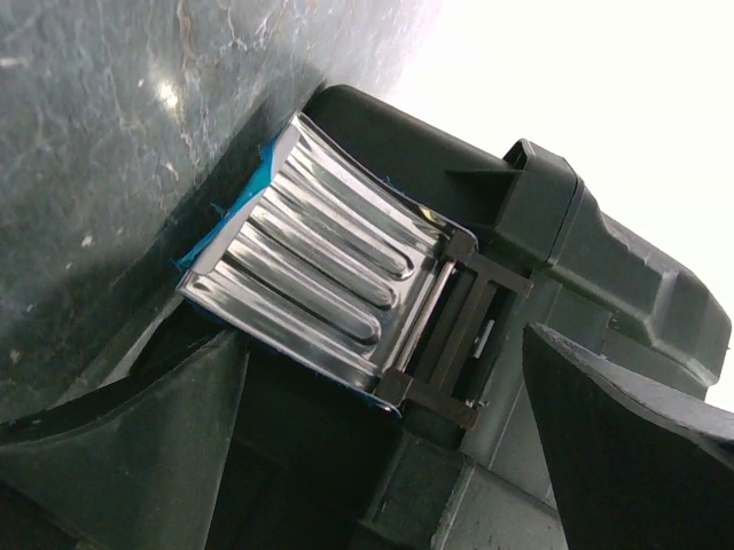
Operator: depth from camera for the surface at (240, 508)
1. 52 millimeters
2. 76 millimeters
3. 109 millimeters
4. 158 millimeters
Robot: 4. 158 millimeters
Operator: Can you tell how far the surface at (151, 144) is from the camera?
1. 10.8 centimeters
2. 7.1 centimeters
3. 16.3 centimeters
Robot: 1. 10.8 centimeters
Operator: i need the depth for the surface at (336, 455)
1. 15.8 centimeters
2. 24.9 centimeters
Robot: 1. 15.8 centimeters
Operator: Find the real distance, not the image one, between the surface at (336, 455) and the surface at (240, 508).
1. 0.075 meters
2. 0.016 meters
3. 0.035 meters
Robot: 3. 0.035 meters
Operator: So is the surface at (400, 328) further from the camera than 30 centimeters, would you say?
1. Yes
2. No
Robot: 2. No
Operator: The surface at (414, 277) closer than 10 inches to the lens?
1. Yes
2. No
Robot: 1. Yes
